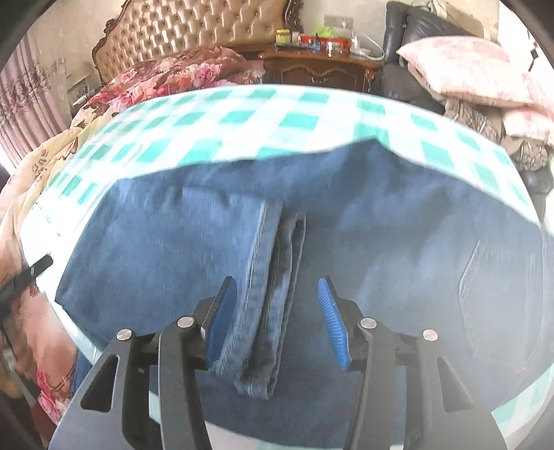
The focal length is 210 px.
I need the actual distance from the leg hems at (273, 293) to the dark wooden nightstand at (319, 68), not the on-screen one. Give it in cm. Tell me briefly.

It's about 101.7 centimeters.

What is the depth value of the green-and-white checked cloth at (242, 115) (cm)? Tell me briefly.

The camera is 33.1 centimeters from the green-and-white checked cloth at (242, 115).

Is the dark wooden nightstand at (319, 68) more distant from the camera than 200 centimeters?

No

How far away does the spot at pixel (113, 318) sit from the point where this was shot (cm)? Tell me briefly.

Its depth is about 14.6 centimeters.

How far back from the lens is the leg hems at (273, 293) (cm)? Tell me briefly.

It's roughly 14.5 centimeters from the lens.

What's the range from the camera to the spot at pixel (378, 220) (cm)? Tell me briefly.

The camera is 16.9 centimeters from the spot at pixel (378, 220).

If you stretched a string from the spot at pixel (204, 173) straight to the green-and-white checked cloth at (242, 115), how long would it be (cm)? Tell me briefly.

About 17.7 centimeters.

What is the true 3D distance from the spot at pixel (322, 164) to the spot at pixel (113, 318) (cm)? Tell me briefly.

About 26.0 centimeters.

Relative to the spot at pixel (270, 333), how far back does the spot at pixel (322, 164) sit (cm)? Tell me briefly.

Looks like 7.3 centimeters.

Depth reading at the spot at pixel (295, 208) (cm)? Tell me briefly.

Close to 18.2 centimeters.

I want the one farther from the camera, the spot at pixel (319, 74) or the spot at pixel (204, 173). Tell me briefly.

The spot at pixel (319, 74) sits farther back.

